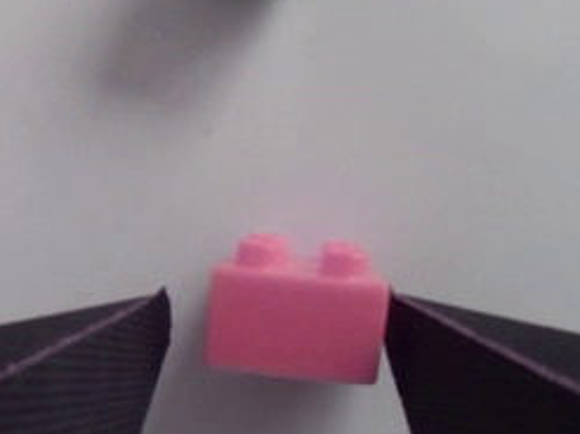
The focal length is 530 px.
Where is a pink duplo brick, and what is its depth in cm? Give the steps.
Pixel: (298, 321)
Edge pixels: (209, 299), (385, 317)
Apparent size = √((385 − 209)² + (317 − 299)²) = 177 px
Physical size ≈ 3.1 cm
Distance = focal length × physical size ÷ apparent size = 530 × 3.1 ÷ 177 = 9.3 cm
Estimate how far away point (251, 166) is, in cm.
12.5
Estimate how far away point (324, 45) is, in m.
0.125
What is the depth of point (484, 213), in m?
0.120
